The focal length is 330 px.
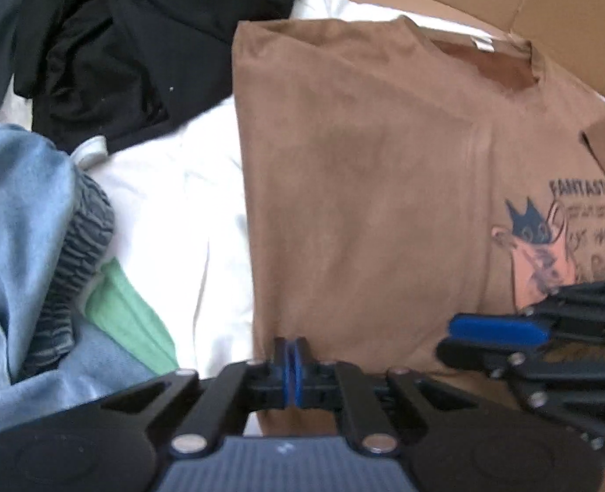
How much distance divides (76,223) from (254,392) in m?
0.111

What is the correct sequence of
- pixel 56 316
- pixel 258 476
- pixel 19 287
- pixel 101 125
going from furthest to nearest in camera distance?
pixel 101 125, pixel 56 316, pixel 19 287, pixel 258 476

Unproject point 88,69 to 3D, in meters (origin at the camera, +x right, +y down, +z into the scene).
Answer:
(-0.145, -0.127, 0.166)

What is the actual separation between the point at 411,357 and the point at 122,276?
6.02 inches

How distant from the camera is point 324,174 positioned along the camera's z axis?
0.582 ft

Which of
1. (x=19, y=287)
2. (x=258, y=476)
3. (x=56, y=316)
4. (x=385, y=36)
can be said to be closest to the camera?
(x=258, y=476)

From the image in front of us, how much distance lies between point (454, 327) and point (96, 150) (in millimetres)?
223

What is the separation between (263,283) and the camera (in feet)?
0.526

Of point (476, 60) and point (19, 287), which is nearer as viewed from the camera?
point (19, 287)

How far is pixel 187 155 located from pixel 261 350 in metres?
0.115

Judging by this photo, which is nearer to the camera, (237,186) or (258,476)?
(258,476)

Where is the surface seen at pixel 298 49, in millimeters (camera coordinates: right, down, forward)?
(-1, -129, 186)

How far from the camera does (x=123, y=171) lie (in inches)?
6.69

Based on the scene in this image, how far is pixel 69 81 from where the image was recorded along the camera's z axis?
167mm

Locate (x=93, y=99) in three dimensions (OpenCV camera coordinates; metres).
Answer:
(-0.142, -0.106, 0.177)

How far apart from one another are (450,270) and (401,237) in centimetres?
3.4

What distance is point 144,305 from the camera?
0.142 metres

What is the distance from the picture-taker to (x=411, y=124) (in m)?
0.197

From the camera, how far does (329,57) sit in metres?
0.190

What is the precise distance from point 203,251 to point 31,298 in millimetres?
88

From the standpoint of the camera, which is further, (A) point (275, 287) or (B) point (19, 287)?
(A) point (275, 287)

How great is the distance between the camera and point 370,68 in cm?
21.0

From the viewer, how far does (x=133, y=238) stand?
0.157 m
